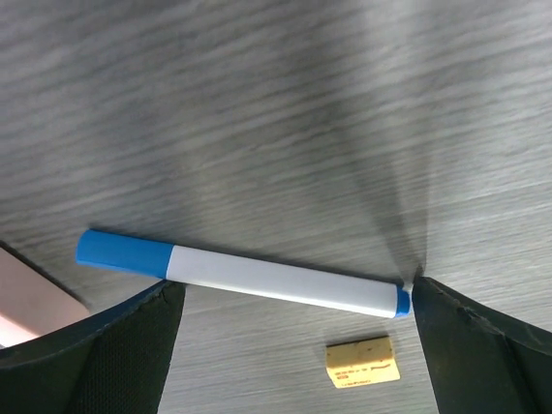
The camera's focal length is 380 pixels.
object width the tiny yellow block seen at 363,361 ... 3 cm
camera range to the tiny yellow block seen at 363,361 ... 17 cm
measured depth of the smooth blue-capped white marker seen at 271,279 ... 14 cm
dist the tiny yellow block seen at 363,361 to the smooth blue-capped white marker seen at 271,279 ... 7 cm
